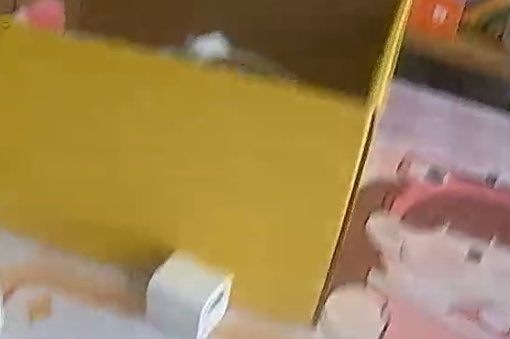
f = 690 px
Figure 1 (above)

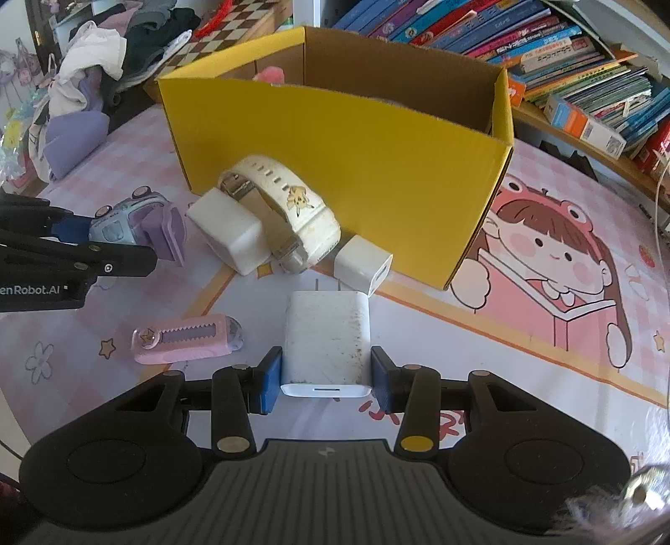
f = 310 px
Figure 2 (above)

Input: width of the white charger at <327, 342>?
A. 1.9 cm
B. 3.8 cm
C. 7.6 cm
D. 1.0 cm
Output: B. 3.8 cm
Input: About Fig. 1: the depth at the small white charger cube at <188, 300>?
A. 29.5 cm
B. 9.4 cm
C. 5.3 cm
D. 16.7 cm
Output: A. 29.5 cm
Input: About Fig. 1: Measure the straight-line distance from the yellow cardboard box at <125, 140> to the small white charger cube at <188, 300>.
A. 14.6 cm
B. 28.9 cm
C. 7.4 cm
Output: C. 7.4 cm
